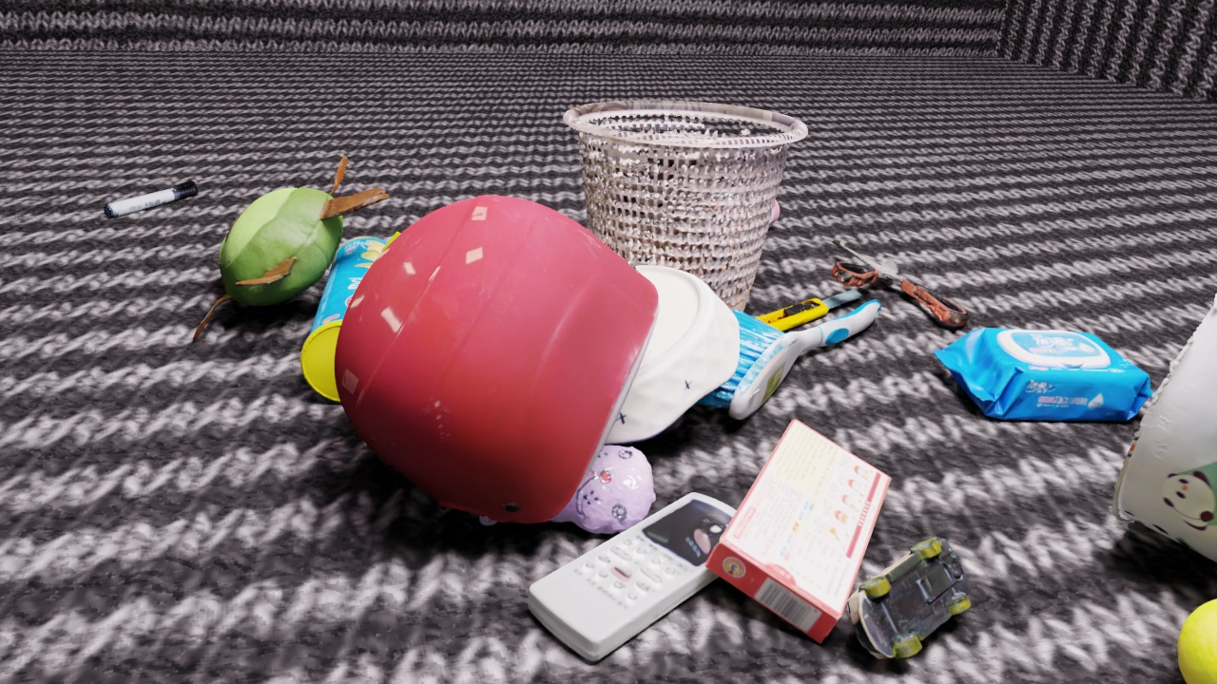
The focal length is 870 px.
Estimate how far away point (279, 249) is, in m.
0.766
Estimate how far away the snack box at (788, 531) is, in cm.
54.4
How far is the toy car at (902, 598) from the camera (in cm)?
48.7
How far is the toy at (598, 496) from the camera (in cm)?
57.0
